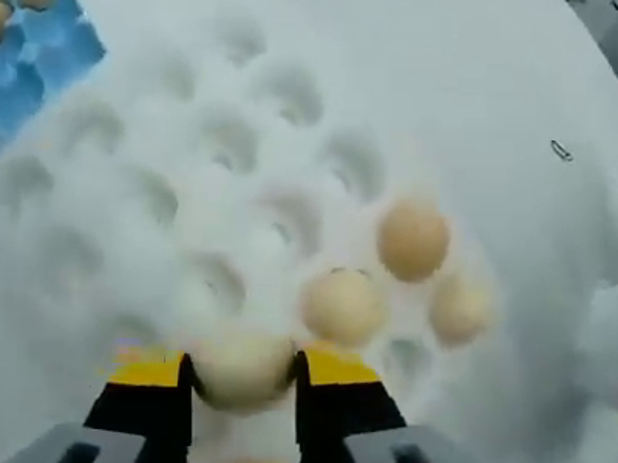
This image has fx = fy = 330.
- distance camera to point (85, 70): 5.9 inches
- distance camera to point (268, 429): 6.1 inches
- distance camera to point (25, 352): 5.7 inches
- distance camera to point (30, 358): 5.7 inches
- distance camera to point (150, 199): 6.0 inches
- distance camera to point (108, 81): 5.9 inches
